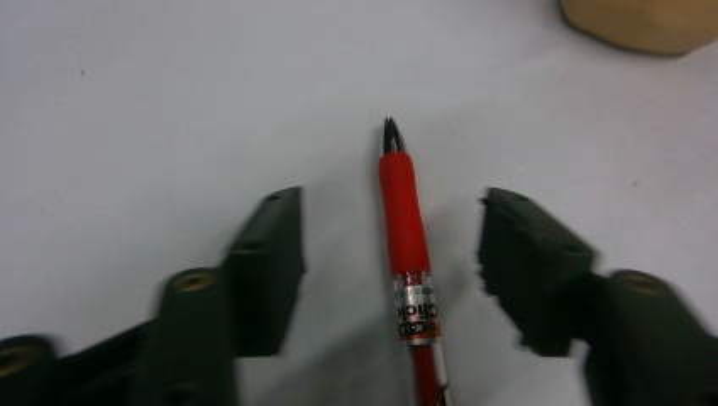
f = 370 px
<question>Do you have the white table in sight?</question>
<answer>yes</answer>
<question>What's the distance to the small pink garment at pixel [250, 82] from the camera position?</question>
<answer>I don't see the small pink garment anywhere in the frame.</answer>
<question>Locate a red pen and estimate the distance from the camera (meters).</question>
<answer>[403, 225], 0.110 metres</answer>
